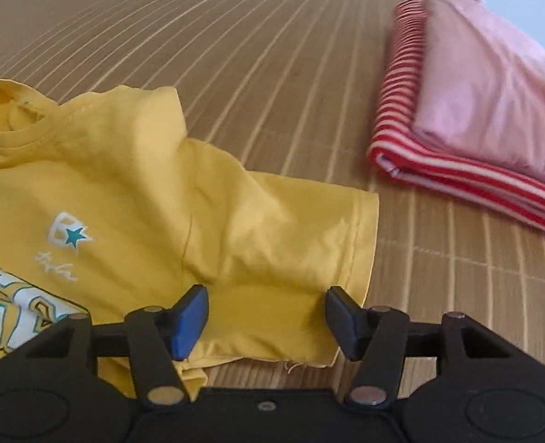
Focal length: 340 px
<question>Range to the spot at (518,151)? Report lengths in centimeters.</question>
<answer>16.4</answer>
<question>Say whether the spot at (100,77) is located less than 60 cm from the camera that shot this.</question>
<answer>Yes.</answer>
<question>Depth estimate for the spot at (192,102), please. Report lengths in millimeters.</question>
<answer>242</answer>
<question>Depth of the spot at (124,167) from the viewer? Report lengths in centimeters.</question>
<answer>15.1</answer>
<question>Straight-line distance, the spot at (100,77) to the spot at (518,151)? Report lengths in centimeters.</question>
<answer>33.5</answer>
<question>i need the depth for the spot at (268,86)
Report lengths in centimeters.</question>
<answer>26.1</answer>
